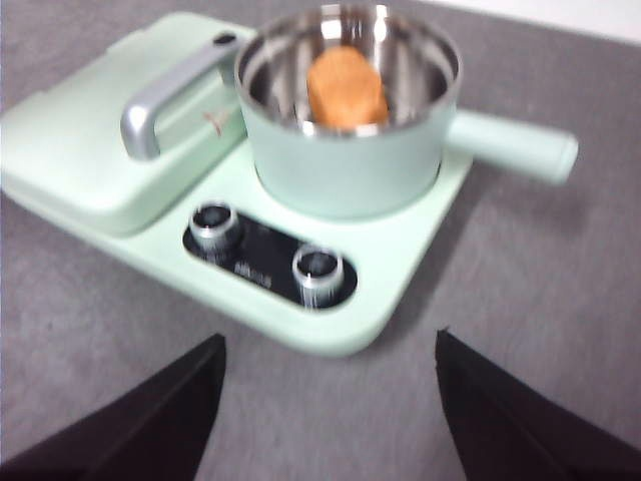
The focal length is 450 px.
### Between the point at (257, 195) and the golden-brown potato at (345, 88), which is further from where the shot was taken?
The point at (257, 195) is the more distant one.

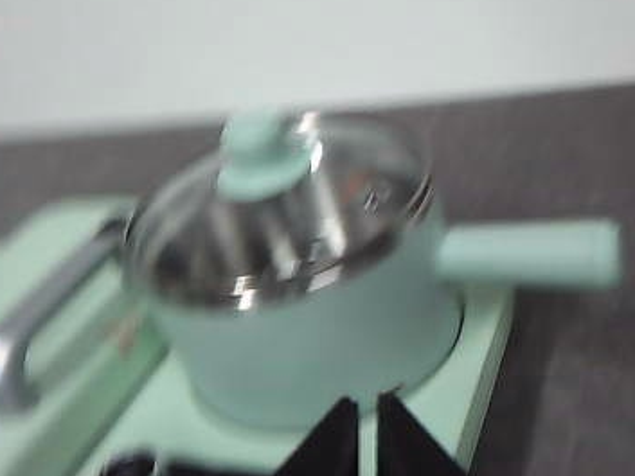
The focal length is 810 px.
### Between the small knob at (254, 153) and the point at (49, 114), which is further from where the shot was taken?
The point at (49, 114) is the more distant one.

